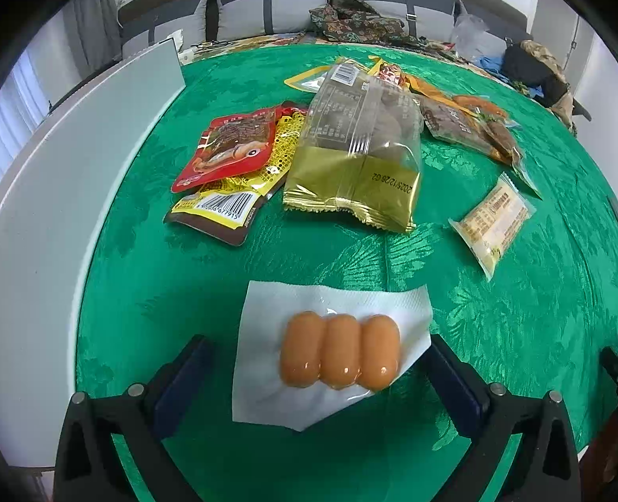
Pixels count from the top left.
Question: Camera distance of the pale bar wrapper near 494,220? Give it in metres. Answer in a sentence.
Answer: The pale bar wrapper near 494,220 sits 0.126 m from the camera.

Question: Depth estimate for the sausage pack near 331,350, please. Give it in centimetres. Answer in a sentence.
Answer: Along the camera's viewing axis, the sausage pack near 331,350 is 9.5 cm out.

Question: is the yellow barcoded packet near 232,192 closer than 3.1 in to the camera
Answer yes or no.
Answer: no

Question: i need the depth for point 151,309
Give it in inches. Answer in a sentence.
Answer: Relative to the camera, point 151,309 sits at a depth of 4.6 in.

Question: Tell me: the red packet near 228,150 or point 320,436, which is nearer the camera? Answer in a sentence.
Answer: In this photo, of the red packet near 228,150 and point 320,436, the one closer to the camera is point 320,436.

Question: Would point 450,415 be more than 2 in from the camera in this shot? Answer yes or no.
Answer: yes

